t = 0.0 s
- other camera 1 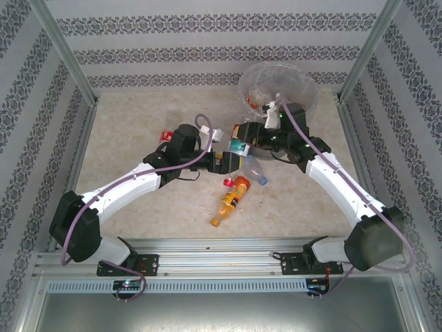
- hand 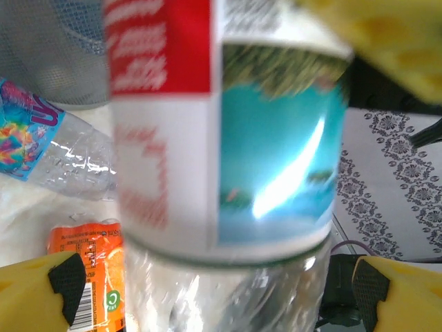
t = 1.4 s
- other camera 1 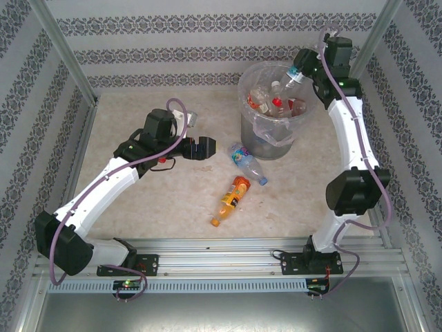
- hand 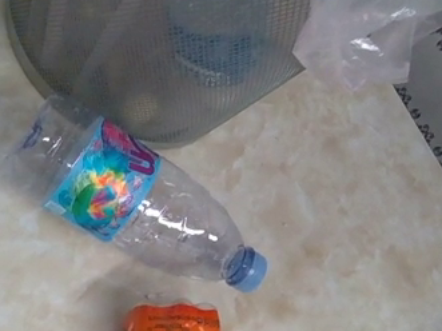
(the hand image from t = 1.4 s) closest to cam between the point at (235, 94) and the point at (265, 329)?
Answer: point at (235, 94)
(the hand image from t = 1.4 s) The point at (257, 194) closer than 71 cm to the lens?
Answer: yes
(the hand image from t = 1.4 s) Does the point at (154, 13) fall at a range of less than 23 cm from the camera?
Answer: no
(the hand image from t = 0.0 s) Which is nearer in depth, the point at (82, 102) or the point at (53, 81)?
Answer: point at (53, 81)
